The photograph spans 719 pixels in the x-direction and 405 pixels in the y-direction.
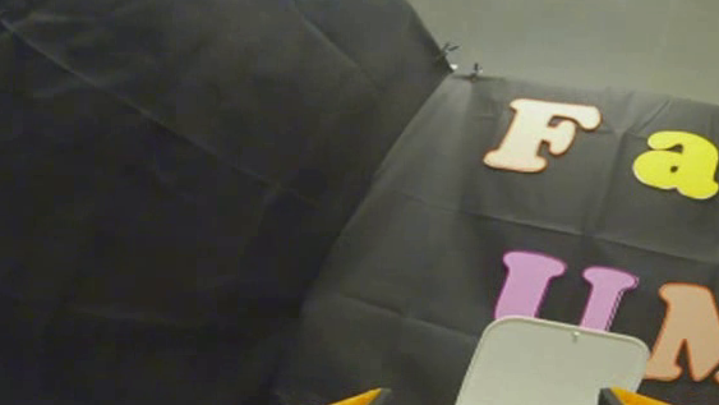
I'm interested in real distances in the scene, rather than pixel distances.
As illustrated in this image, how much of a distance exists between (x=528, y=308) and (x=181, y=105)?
0.837 metres

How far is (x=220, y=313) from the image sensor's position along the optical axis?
776 millimetres

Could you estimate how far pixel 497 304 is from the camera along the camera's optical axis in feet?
2.765

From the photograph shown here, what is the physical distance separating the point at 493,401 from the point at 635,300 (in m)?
0.562

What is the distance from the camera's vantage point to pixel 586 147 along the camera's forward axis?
3.032ft

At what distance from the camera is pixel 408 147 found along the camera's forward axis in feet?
3.678

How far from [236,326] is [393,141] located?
686mm

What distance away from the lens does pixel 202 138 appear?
676mm

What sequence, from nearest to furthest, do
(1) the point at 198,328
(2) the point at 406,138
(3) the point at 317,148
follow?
(1) the point at 198,328 → (3) the point at 317,148 → (2) the point at 406,138

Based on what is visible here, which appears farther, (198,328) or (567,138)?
(567,138)

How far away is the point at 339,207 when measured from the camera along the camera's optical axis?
1009 millimetres

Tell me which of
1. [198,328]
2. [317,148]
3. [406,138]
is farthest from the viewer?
[406,138]

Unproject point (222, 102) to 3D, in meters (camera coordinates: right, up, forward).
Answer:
(-0.261, 0.200, 0.690)

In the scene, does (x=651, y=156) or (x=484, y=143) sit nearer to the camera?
(x=651, y=156)

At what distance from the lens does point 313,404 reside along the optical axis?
92.6cm

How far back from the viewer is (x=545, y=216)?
2.885ft

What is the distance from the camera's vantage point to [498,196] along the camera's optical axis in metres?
0.957

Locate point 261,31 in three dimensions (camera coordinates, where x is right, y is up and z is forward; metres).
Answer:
(-0.215, 0.362, 0.701)

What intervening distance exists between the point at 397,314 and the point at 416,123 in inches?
24.26

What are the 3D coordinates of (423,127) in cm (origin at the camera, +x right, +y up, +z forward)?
(17.6, 24.8, 114.3)

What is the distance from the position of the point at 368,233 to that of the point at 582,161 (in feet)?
1.954

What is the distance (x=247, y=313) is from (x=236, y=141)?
1.317 ft
